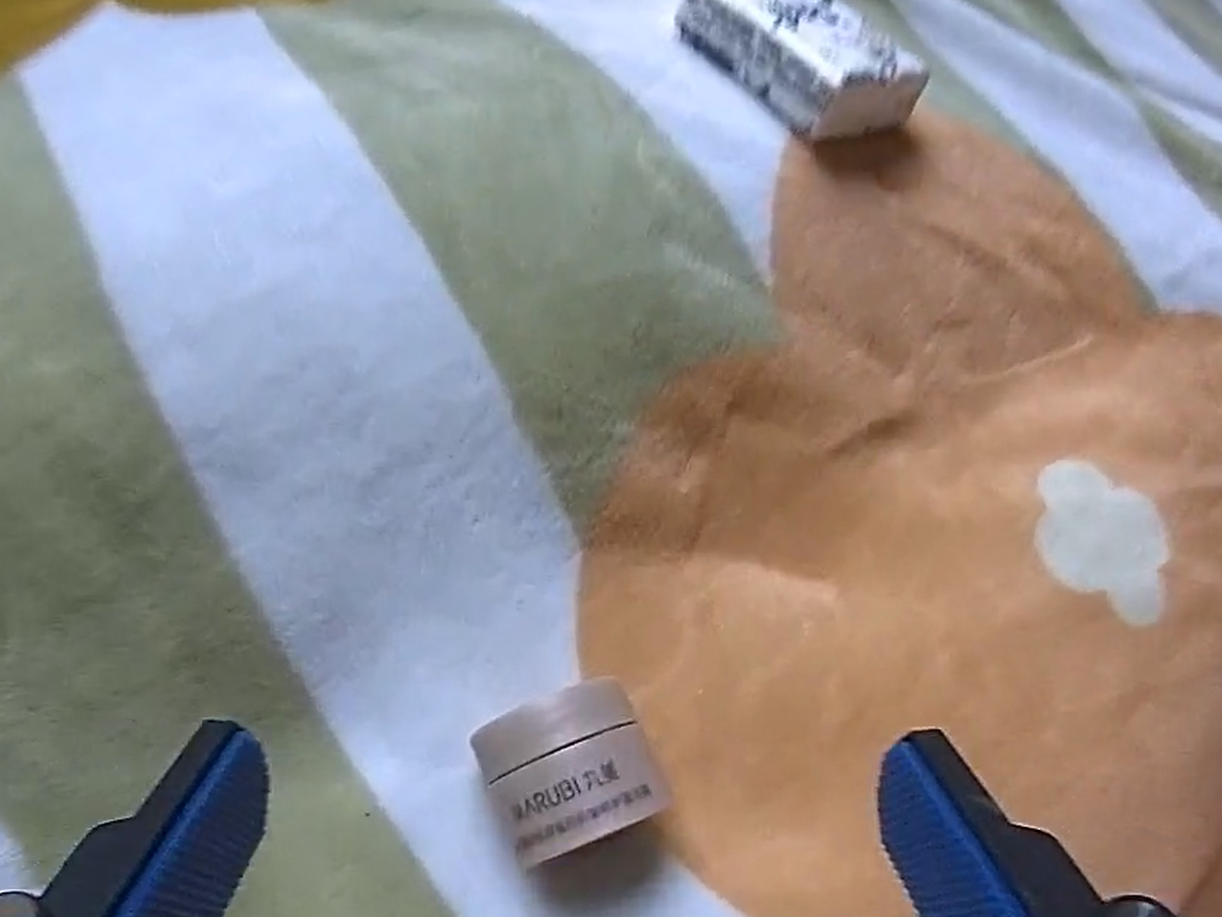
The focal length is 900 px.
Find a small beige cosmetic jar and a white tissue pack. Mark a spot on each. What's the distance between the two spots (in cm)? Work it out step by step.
Small beige cosmetic jar: at (572, 792), depth ≈ 15.7 cm
White tissue pack: at (802, 47), depth ≈ 21.3 cm
Gap across the image ≈ 18.4 cm
Depth gap = 21.3 - 15.7 = 5.6 cm
Straight-line distance = √(gap across the image² + depth gap²) = √(18.4² + 5.6²) = 19.2 cm
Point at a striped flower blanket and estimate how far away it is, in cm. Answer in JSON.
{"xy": [24, 425], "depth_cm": 14.2}
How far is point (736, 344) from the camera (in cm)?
19.3
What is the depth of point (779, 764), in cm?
17.8
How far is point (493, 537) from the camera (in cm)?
17.0
